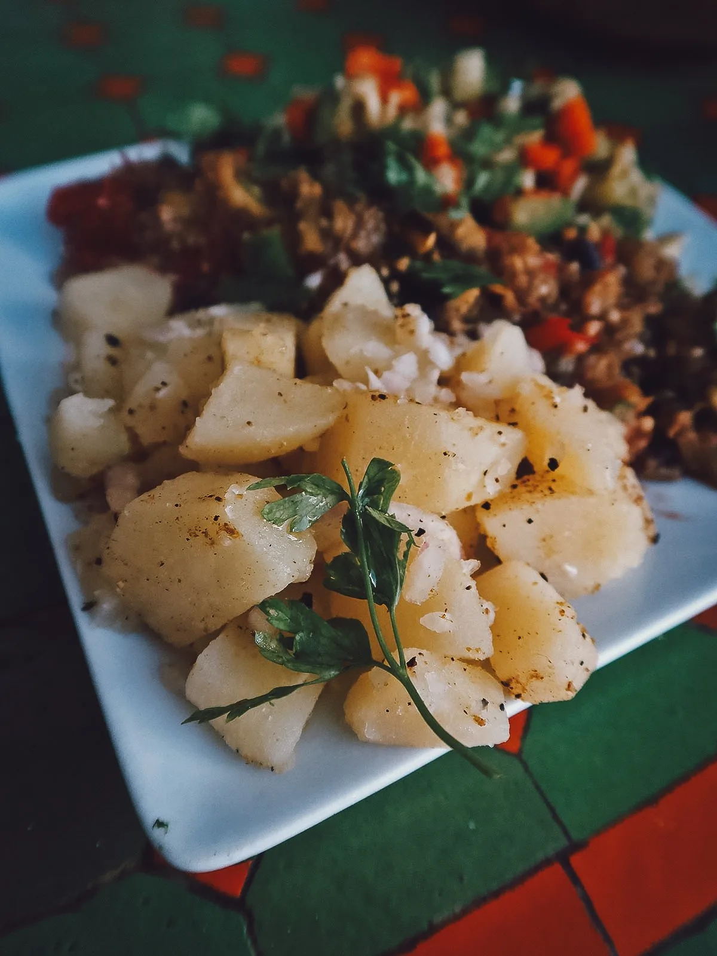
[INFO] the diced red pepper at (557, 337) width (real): 11 mm
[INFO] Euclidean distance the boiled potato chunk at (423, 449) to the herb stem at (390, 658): 54 mm
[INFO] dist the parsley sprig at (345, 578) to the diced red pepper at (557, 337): 128 mm
